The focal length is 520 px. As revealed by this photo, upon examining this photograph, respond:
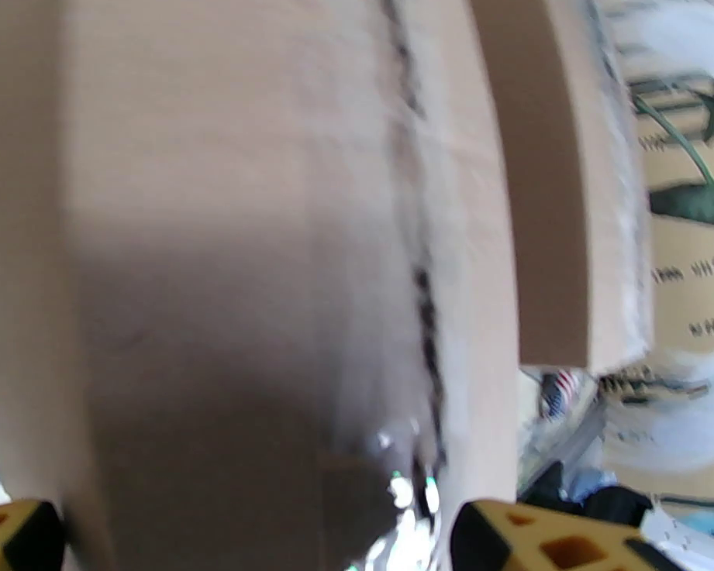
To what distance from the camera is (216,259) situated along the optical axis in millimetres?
80

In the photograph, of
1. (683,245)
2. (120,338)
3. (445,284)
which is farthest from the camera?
(683,245)

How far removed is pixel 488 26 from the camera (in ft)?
0.855

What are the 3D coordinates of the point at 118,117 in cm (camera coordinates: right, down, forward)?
(-3.5, -2.6, 6.9)

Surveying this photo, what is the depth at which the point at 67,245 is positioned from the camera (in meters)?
0.064

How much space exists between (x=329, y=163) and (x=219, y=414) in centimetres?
5.0

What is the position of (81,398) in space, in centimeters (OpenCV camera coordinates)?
(-3.9, 1.7, 6.5)

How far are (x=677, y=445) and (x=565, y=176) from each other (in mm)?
679

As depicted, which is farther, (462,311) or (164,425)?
(462,311)

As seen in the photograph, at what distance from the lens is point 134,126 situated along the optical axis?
0.233 feet

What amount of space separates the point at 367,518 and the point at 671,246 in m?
0.731

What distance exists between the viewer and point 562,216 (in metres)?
0.232

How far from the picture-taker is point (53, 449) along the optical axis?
0.270 ft

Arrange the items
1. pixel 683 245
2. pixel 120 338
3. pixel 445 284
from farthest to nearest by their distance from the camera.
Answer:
pixel 683 245
pixel 445 284
pixel 120 338

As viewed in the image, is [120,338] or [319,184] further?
[319,184]

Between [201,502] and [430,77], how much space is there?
10.9 centimetres

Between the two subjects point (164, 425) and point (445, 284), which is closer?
point (164, 425)

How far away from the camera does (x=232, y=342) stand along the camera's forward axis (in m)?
0.081

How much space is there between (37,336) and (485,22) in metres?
0.275

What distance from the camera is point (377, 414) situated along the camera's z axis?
0.103 metres

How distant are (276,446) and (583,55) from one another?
26.5 centimetres

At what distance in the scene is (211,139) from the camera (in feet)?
0.261

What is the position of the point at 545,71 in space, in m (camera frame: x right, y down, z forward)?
(0.104, -0.110, 0.242)
